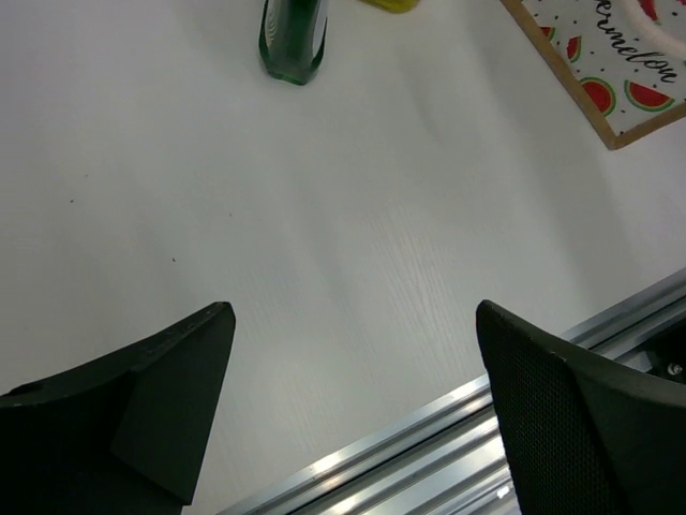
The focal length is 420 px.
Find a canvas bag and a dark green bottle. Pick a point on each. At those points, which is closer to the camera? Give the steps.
Canvas bag: at (606, 48), depth ≈ 38.6 cm
Dark green bottle: at (294, 24), depth ≈ 28.5 cm
Comparison: 28.5 < 38.6
Answer: dark green bottle
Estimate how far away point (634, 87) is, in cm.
39.5
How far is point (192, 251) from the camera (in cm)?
35.1
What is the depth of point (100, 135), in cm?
34.1
